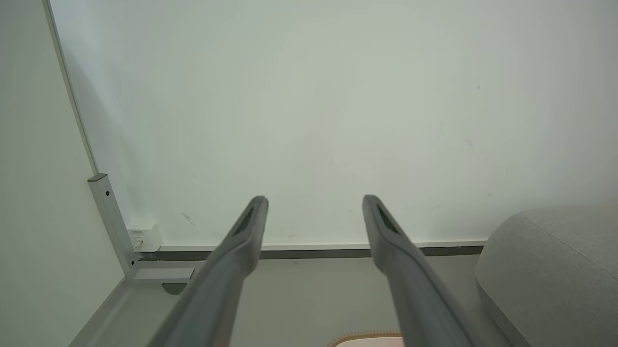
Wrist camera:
Which is closest to the camera between the point at [161, 63] and the point at [472, 233]? Answer in JSON.
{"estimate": "point at [161, 63]"}
So how far is the point at [392, 167] from the point at [161, 63]? (Unit: millimetres) Answer in JSON.
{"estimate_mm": 698}
How far does the point at [343, 103] lie from the point of view of this shot? (Unit: millimetres) Answer in JSON.
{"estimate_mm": 645}
Estimate how far from the lens the point at [392, 167] is. (Unit: millimetres) Answer in JSON.
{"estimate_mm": 728}
From where the camera is, is the point at [456, 29] the more distant one compared to the point at [533, 124]? Answer in JSON.
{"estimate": false}
Is the point at [510, 89] less than 1000 mm from the camera? Answer in JSON.
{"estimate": true}
